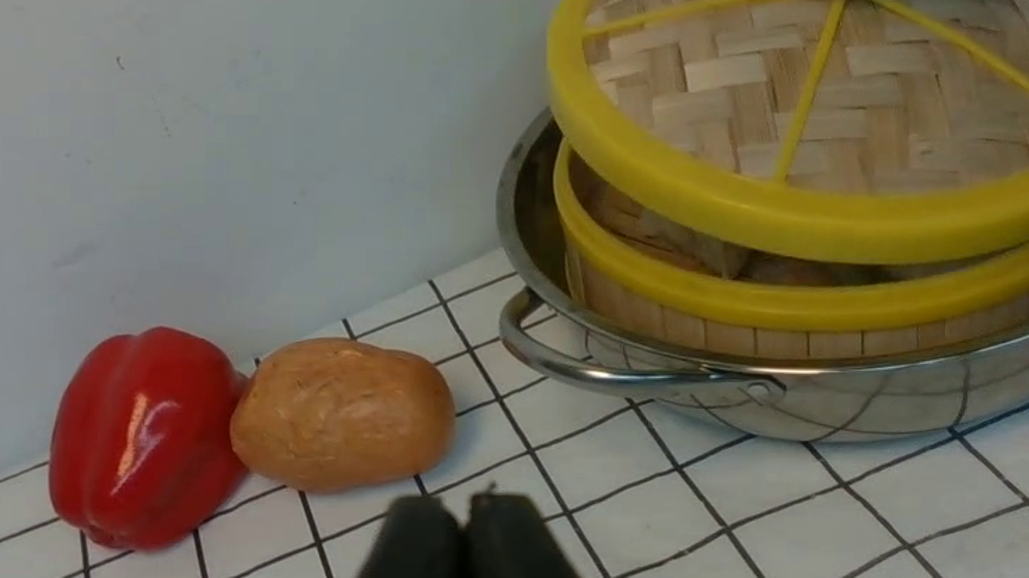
**Question:** Numbering the items starting from the image's left edge, which gets number 1, the red bell pepper at column 144, row 468 or the woven lid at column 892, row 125?
**Answer:** The red bell pepper

**Question:** The gripper is over the woven lid and must go to the red bell pepper at column 144, row 468. Which way across the image should it move, right or left?
**Answer:** Left

